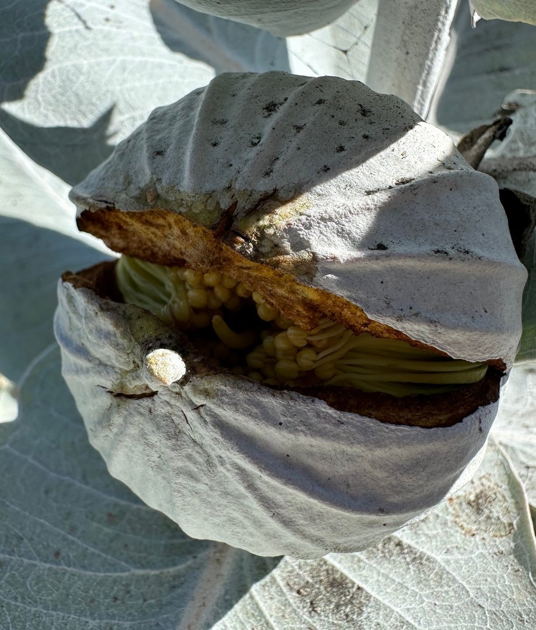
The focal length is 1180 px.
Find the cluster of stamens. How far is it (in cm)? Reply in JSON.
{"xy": [285, 339], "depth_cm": 15.2}
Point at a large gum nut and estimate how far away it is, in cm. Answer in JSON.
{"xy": [305, 254], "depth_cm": 13.7}
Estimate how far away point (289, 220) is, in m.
0.14
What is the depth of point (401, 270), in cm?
13.9
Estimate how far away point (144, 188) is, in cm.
15.0
